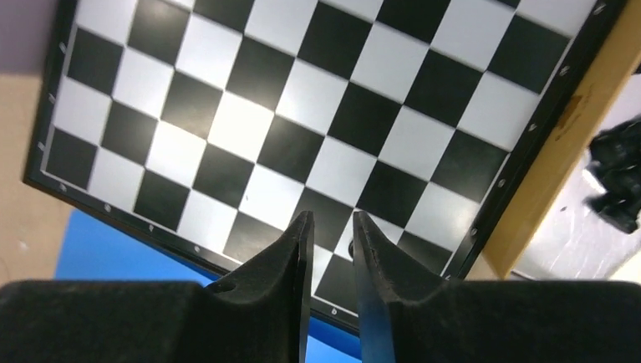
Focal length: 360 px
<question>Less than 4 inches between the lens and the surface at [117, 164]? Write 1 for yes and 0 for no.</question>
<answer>0</answer>
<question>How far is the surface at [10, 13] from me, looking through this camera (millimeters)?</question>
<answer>The surface at [10, 13] sits 198 millimeters from the camera.</answer>
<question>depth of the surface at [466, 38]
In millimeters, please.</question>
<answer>In camera coordinates, the surface at [466, 38] has a depth of 181 millimeters.</answer>
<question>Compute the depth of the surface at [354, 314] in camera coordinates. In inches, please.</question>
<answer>The surface at [354, 314] is at a depth of 8.9 inches.</answer>
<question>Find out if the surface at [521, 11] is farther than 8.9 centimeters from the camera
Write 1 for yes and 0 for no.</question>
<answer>1</answer>
